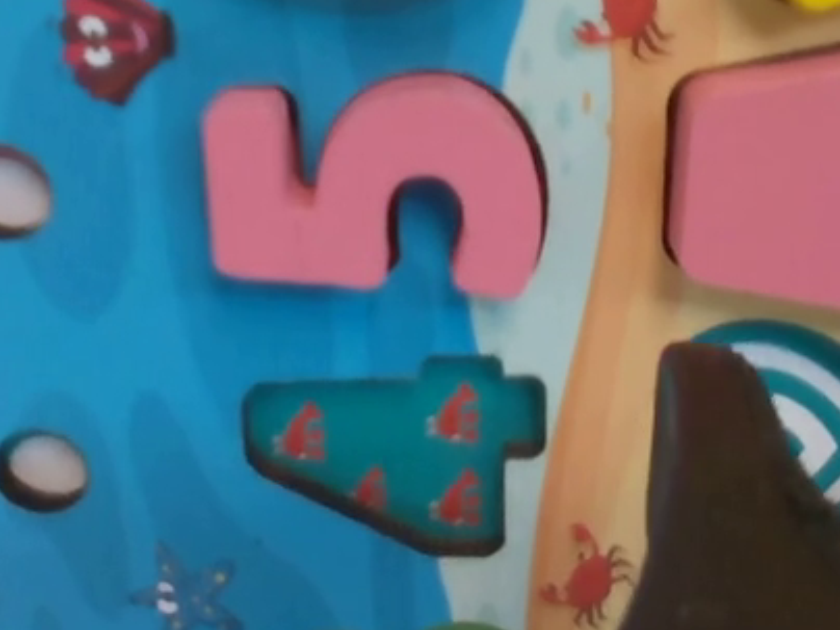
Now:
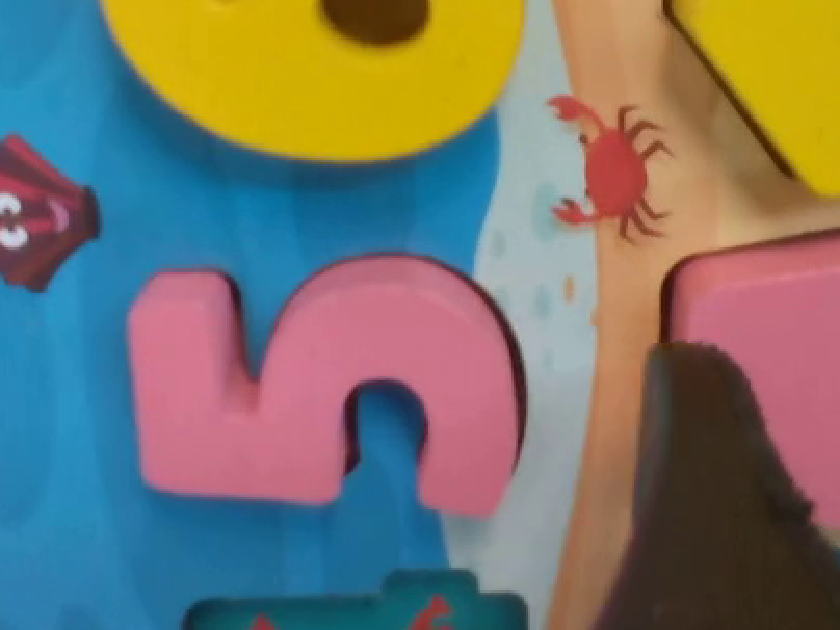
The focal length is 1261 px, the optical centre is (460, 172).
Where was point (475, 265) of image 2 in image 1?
[504, 81]
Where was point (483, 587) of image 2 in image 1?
[507, 370]
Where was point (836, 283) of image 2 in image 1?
[819, 90]
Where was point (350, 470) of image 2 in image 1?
[393, 268]
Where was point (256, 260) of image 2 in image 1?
[313, 78]
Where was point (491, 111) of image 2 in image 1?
out of view
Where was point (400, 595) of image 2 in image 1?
[432, 382]
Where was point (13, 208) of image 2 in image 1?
[99, 31]
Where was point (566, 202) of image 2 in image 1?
[585, 24]
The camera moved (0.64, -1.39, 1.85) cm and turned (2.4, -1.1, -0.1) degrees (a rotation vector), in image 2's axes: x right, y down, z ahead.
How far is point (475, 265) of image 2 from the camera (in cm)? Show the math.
Match in image 1: (504, 81)
Lens distortion: small
With the camera's turn undone = (504, 81) rotated by (-2.4, 1.1, 0.1) degrees = (528, 134)
Parallax in y = 134 - 265 = -131 px
Pixels from centre = 134 - 172 = -38 px
Depth = (focal length * move down - pixels from centre * move ahead) / parallax = (1261 * (-1.39) - (-38) * 1.85) / (-131) = (-1752.79 - (-70.3)) / (-131) = -1682.49 / (-131) = 12.8 cm
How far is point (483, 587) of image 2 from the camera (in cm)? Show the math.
Match in image 1: (507, 370)
Lens distortion: small
With the camera's turn undone = (507, 370) rotated by (-2.4, 1.1, 0.1) degrees = (531, 425)
Parallax in y = 425 - 587 = -162 px
Pixels from centre = 425 - 172 = 253 px
Depth = (focal length * move down - pixels from centre * move ahead) / parallax = (1261 * (-1.39) - 253 * 1.85) / (-162) = (-1752.79 - 468.05) / (-162) = -2220.84 / (-162) = 13.7 cm
